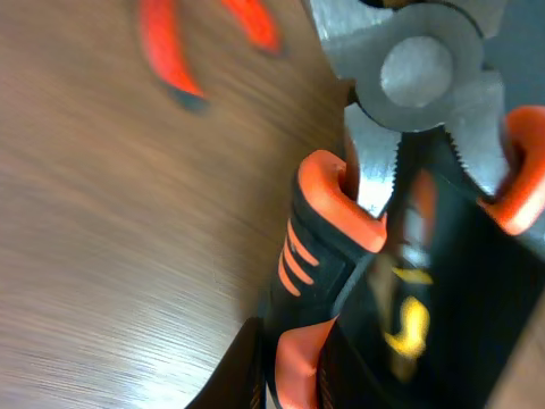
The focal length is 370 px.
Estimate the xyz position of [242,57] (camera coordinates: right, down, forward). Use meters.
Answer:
(-0.018, -0.087, 0.219)

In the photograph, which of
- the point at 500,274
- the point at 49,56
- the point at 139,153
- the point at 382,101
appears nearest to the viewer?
the point at 382,101

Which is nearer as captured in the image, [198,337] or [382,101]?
[382,101]

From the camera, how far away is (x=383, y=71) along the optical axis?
0.061 m

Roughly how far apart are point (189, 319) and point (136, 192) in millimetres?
90

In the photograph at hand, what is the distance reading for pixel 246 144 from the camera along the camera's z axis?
233 mm

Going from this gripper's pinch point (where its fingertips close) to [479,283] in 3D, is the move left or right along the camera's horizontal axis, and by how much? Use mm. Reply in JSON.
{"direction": "right", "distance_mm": 186}

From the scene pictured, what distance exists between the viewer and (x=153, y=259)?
22.4cm

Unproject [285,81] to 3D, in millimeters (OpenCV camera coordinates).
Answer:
(9, -78, 234)

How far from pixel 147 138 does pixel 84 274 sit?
0.272 feet

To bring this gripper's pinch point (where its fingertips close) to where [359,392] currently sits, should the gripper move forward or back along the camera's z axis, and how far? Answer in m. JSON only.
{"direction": "back", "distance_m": 0.038}

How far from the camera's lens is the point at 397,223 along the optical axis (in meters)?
0.274

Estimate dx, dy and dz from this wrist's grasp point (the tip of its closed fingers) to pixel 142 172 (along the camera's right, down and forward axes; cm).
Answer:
(-7.7, -5.2, 11.5)

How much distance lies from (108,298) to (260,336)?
0.167m

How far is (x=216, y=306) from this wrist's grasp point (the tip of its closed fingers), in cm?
16.3

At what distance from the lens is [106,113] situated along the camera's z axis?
0.196 m

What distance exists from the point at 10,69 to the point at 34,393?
17.2 cm

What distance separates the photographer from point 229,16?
0.211 meters

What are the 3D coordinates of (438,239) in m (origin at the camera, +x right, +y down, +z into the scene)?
(0.153, 0.032, 0.329)

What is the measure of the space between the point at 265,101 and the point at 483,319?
26.6 centimetres

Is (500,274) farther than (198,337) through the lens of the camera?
Yes

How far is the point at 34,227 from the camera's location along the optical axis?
194 millimetres

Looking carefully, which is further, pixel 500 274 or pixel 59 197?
pixel 500 274

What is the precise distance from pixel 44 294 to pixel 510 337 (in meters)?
0.337

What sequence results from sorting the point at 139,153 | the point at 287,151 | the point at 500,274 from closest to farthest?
the point at 139,153
the point at 287,151
the point at 500,274

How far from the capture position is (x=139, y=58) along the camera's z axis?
19.7 cm

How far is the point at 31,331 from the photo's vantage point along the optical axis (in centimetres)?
20.4
